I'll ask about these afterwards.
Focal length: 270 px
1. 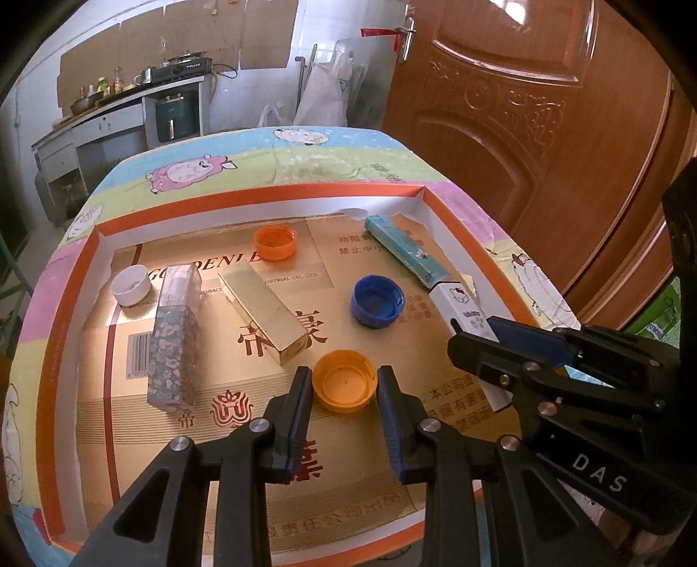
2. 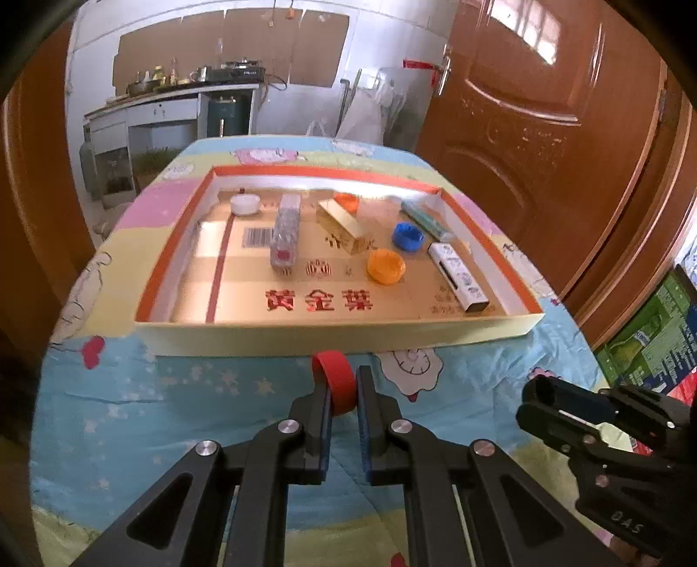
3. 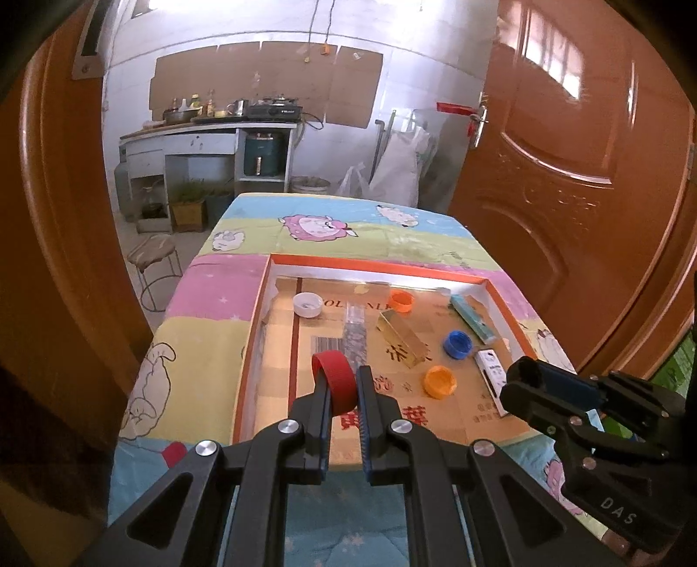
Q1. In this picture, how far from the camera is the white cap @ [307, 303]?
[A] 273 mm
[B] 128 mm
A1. [A]

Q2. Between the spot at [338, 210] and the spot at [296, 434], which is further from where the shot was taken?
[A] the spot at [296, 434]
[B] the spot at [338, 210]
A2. [B]

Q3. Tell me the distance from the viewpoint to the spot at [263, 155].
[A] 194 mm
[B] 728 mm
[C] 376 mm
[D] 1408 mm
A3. [D]

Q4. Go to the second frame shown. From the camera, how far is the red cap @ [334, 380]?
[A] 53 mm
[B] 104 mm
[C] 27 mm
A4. [B]

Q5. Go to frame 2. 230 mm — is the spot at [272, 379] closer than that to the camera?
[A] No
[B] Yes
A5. [B]

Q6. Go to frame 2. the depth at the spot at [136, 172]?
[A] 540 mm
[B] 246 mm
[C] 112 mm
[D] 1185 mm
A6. [D]

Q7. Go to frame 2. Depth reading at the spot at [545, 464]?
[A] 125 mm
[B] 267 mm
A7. [A]

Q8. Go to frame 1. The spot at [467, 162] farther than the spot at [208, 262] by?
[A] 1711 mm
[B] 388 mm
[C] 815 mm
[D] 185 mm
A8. [B]

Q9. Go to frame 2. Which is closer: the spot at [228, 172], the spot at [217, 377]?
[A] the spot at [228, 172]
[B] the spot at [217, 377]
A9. [B]

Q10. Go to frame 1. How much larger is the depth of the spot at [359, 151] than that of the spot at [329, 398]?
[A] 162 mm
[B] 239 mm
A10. [B]

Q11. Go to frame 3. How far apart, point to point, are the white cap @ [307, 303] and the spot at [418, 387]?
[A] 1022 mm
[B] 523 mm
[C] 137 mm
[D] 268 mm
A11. [C]

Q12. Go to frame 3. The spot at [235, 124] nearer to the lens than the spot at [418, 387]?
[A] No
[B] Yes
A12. [A]

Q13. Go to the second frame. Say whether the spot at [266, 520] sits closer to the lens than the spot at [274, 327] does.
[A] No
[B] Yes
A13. [B]

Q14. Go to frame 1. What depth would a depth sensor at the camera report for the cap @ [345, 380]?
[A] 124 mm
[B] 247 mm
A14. [A]

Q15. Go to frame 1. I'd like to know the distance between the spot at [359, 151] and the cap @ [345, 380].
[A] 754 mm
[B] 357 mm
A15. [B]

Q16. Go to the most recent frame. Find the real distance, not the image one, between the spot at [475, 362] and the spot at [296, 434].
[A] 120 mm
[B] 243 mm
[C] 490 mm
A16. [B]

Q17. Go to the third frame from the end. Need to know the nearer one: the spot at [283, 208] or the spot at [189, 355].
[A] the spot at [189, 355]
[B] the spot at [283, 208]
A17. [A]

